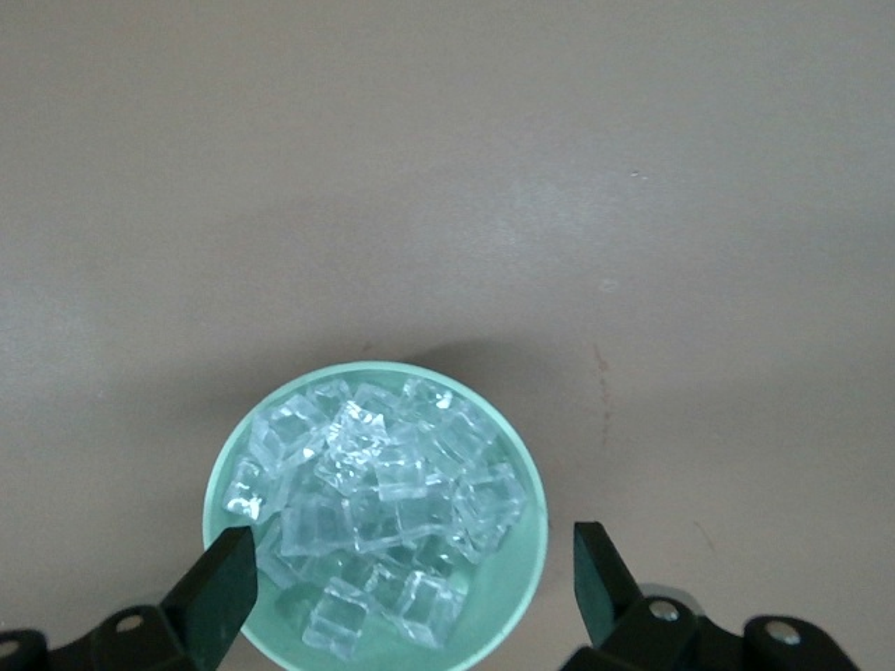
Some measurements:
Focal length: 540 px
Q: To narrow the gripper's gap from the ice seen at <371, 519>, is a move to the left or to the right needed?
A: left
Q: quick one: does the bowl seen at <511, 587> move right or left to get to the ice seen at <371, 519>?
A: left
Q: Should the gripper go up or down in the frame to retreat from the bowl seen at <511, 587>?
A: up
